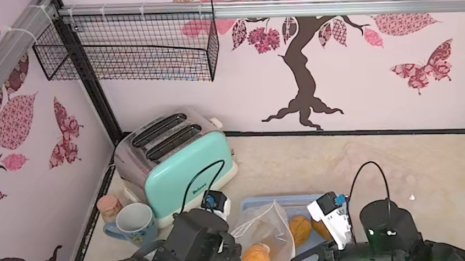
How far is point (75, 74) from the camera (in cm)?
103.4
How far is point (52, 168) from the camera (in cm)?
94.9
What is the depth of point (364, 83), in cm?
116.4
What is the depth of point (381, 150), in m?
1.186
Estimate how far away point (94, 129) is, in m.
1.167
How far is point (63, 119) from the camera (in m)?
0.991
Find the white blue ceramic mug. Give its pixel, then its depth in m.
(134, 219), 0.944 m
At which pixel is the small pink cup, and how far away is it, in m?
(109, 205), 0.933 m
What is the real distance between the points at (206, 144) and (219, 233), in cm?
49.5
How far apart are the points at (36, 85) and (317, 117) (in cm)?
73.7
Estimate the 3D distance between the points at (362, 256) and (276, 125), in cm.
71.4
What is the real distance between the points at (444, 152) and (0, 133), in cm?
110.7
